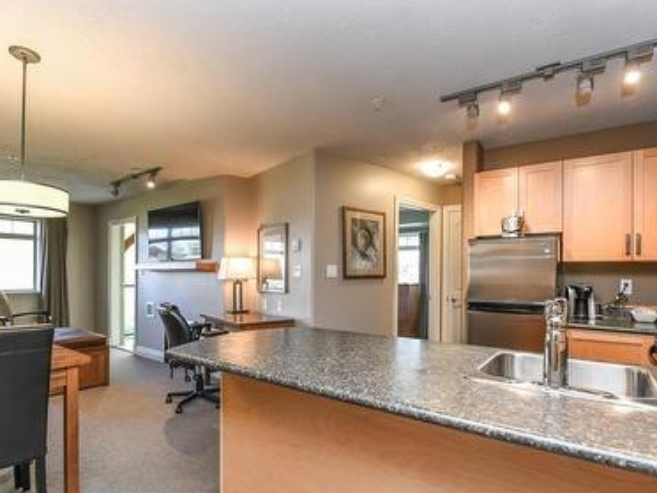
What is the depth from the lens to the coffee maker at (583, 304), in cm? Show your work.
Edges: (581, 284), (581, 320)
True size across the line of sight ~ 29.3 cm
Size in pixels = 320 - 284 = 36 px
Focal length ~ 400 px
Distance from the camera = focal length * true size / size in pixels = 400 * 29.3 / 36 = 325.6 cm
